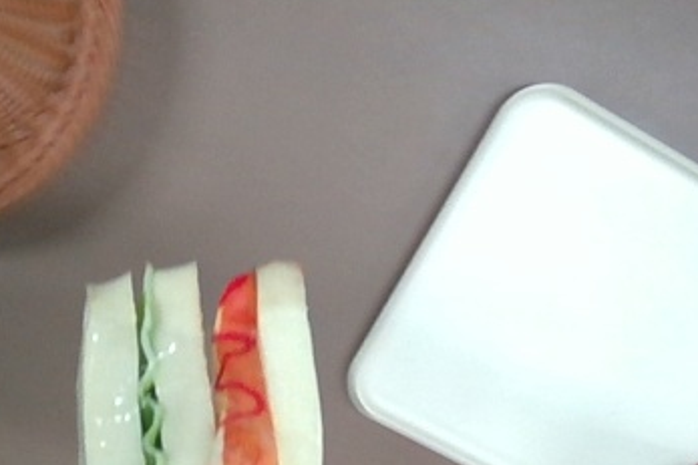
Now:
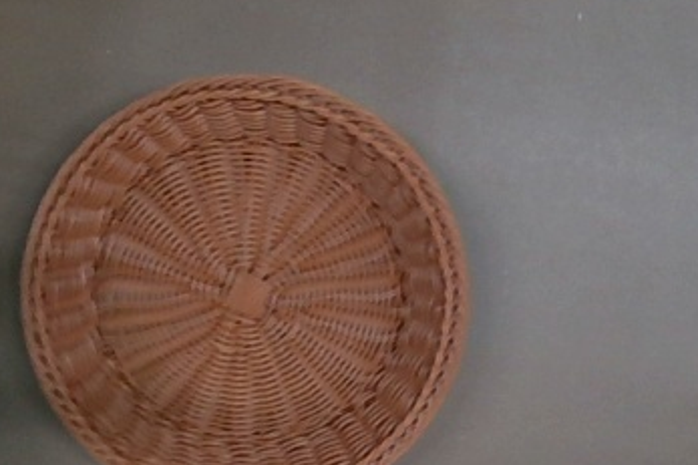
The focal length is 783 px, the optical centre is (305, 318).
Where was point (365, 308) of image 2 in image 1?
[31, 37]
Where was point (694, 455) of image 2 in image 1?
[373, 279]
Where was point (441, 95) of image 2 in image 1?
out of view
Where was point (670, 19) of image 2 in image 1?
out of view
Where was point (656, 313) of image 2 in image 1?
[355, 114]
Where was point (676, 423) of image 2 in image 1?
[359, 240]
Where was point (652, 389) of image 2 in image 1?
[339, 198]
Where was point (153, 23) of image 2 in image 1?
out of view
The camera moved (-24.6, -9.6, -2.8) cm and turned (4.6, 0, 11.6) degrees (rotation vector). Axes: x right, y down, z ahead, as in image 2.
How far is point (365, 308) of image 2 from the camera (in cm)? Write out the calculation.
In image 1: (31, 37)
Lens distortion: small
Corrected for the turn = (31, 37) rotated by (-4.6, 0, -11.6) degrees = (-6, 165)
Parallax in x = -6 - 365 = -371 px
Pixels from centre = -6 - 305 = -311 px
Depth = (focal length · move right - pixels from centre · move ahead) / parallax = (783 · (-24.6) - (-311) · (-2.8)) / (-371) = (-19261.8 - 870.8) / (-371) = -20132.6 / (-371) = 54.3 cm
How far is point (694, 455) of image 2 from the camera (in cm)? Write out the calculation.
In image 1: (373, 279)
Lens distortion: small
Corrected for the turn = (373, 279) rotated by (-4.6, 0, -11.6) degrees = (370, 329)
Parallax in x = 370 - 694 = -324 px
Pixels from centre = 370 - 305 = 65 px
Depth = (focal length · move right - pixels from centre · move ahead) / parallax = (783 · (-24.6) - 65 · (-2.8)) / (-324) = (-19261.8 - (-182)) / (-324) = -19079.8 / (-324) = 58.9 cm
